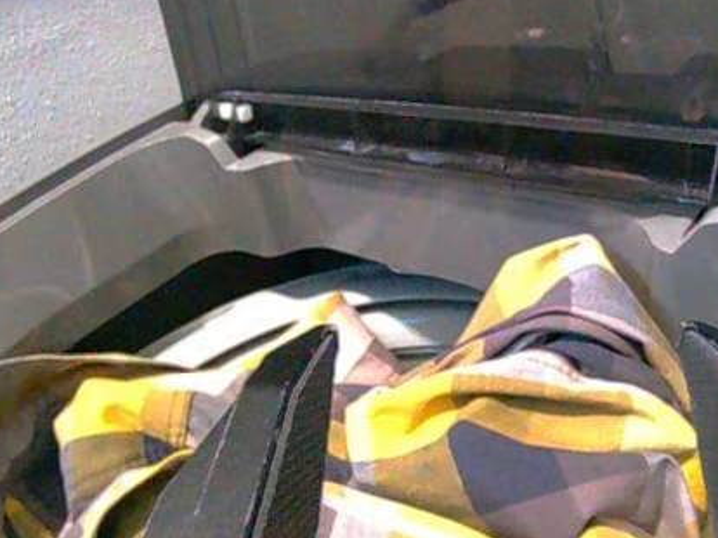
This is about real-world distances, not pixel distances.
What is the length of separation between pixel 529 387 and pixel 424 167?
183mm

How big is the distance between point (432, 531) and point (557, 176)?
7.85 inches

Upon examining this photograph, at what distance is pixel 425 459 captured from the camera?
20.4 centimetres

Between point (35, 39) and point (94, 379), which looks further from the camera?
point (35, 39)

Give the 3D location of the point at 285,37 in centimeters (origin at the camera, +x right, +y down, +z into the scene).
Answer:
(-4.4, -14.0, 42.8)

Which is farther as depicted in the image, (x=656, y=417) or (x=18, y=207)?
(x=18, y=207)

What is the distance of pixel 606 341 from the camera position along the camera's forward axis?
24.4cm

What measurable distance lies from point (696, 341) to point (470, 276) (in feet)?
0.945

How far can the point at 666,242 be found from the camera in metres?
0.275

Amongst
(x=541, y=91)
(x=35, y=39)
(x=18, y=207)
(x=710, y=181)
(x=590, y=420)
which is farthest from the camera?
(x=35, y=39)

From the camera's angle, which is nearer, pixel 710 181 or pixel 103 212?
pixel 710 181

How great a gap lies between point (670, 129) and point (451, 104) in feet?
0.425

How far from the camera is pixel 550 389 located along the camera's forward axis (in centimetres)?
21.0

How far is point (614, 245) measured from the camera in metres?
0.304

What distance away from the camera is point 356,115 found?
400mm

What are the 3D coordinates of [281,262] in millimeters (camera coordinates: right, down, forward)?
(-53, -5, 502)

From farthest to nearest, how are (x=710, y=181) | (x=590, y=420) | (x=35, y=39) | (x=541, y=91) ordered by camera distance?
(x=35, y=39) → (x=541, y=91) → (x=710, y=181) → (x=590, y=420)

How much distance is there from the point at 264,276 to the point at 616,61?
0.293 meters

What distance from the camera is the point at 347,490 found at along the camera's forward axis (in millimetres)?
187

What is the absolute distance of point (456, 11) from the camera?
34.2cm

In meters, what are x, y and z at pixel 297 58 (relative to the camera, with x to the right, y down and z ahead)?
(-0.037, -0.128, 0.430)

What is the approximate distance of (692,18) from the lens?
10.28 inches

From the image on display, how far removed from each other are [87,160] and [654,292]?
1.116ft
